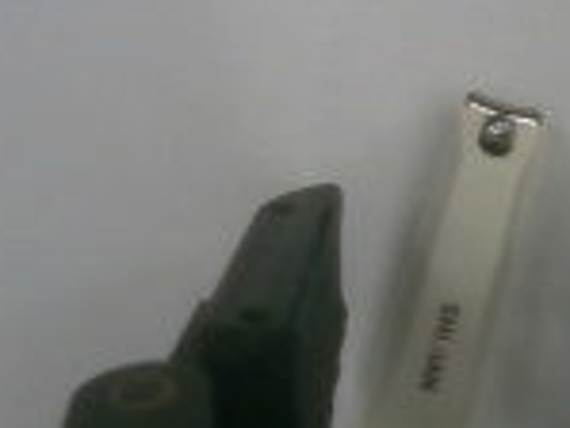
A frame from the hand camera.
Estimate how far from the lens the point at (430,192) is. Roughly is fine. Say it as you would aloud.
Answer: One hundred fifteen millimetres
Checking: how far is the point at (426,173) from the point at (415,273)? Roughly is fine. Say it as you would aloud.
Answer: Eighteen millimetres
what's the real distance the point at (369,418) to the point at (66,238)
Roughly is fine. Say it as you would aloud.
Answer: Fifty-one millimetres
